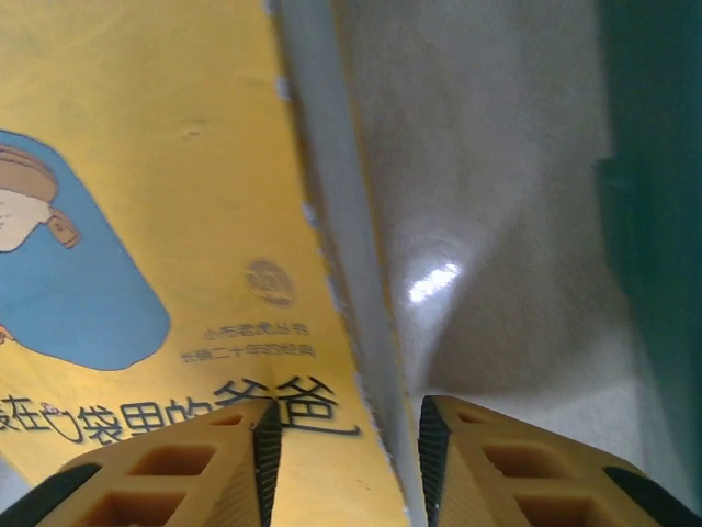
Give me the range from the camera to the dark green book at x=658, y=220.
A: 67 mm
B: 135 mm
C: 275 mm
D: 559 mm
A
In this picture, how far from the camera is point x=636, y=480?
A: 97 mm
B: 60 mm
B
Which one is deeper in the image, point x=137, y=477 or point x=76, y=415?
A: point x=137, y=477
B: point x=76, y=415
B
If I'm looking through this camera, how far away is point x=658, y=414?
A: 33 mm
B: 53 mm
C: 142 mm
D: 87 mm
D
Depth to point x=423, y=436, please.
A: 416 mm
B: 870 mm
C: 199 mm
D: 95 mm
D
How much distance separates the camera from point x=397, y=281?
A: 84 mm
B: 172 mm
C: 351 mm
D: 41 mm
A
Guess how far point x=371, y=198 is from the lens.
A: 148 mm
B: 290 mm
C: 76 mm
D: 566 mm
C
